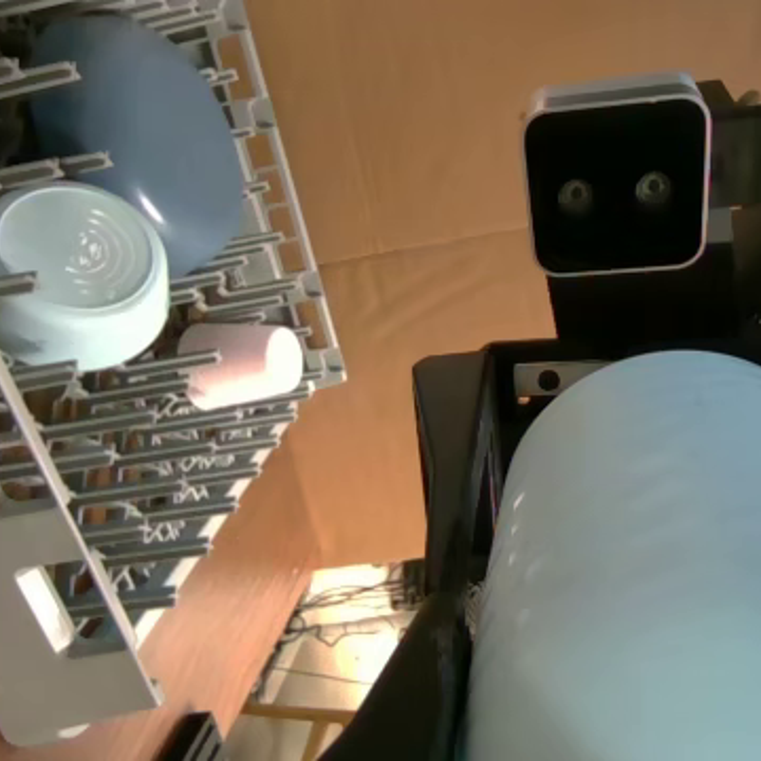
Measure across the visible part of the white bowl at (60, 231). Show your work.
Real span: about 11.0 cm
Edge pixels: (30, 188), (113, 364)
Span in the image = sqrt((113 - 30)^2 + (364 - 188)^2) = 195 px
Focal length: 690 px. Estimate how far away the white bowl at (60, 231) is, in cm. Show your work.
Depth = focal length * real span / span in the image = 690 * 11.0 / 195 = 38.9 cm
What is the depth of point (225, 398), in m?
0.573
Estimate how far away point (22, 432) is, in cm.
33.0
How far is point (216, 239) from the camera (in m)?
0.549
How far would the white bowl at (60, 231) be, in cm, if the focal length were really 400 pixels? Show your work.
Depth = focal length * real span / span in the image = 400 * 11.0 / 195 = 22.6 cm
